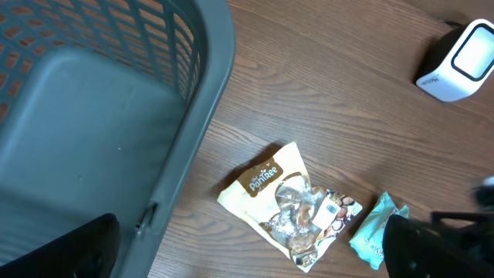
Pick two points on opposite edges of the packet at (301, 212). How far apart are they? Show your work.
Actual size: about 19.4 cm
Endpoints: (252, 168), (333, 241)
Size in the image = sqrt((333 - 252)^2 + (241 - 168)^2) = 109 px
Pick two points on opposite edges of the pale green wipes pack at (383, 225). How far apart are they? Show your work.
Actual size: about 11.4 cm
Endpoints: (361, 258), (396, 207)
Size in the image = sqrt((396 - 361)^2 + (258 - 207)^2) = 62 px
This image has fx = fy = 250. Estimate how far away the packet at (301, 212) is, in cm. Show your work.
Distance from the camera = focal length * actual size / size in the image = 250 * 19.4 / 109 = 44.5 cm
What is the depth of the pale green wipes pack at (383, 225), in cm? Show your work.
Distance from the camera = focal length * actual size / size in the image = 250 * 11.4 / 62 = 46.0 cm
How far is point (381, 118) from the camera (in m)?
0.487
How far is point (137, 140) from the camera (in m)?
0.400
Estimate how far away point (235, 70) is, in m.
0.445
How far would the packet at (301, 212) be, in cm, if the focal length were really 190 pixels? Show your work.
Distance from the camera = focal length * actual size / size in the image = 190 * 19.4 / 109 = 33.8 cm
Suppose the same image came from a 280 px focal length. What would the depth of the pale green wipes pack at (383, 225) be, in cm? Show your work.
Distance from the camera = focal length * actual size / size in the image = 280 * 11.4 / 62 = 51.5 cm
